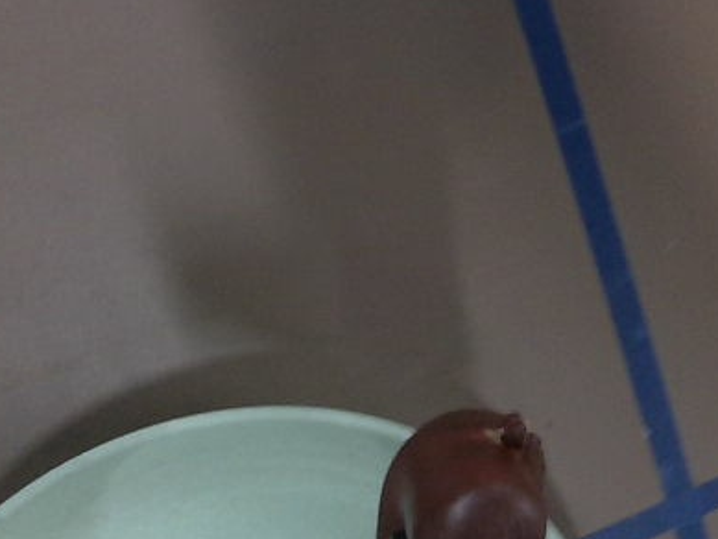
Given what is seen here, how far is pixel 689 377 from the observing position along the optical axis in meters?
0.255

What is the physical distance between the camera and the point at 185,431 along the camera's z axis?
8.19 inches

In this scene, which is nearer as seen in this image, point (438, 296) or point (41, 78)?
point (41, 78)

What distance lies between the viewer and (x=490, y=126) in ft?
0.777

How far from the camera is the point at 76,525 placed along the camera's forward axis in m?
0.224

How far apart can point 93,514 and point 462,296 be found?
114 millimetres

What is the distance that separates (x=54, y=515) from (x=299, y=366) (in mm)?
72

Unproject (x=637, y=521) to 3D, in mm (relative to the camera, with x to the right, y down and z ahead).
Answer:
(85, 77, 257)

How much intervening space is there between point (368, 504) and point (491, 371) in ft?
0.169

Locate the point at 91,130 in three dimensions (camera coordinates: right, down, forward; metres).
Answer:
(-0.068, -0.036, 0.222)

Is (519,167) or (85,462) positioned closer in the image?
(85,462)

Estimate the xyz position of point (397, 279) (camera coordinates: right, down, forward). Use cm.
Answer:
(1.1, 0.3, 23.8)

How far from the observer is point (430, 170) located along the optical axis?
0.774 feet

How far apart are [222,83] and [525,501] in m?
0.137

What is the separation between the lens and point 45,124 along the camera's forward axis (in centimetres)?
22.0

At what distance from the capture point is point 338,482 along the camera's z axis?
0.236 metres

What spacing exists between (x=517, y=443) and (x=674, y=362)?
121mm

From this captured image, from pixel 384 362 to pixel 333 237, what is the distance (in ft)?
0.126

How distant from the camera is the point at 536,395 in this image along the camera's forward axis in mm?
248

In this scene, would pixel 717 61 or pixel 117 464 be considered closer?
pixel 117 464

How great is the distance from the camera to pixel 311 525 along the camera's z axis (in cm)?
23.8
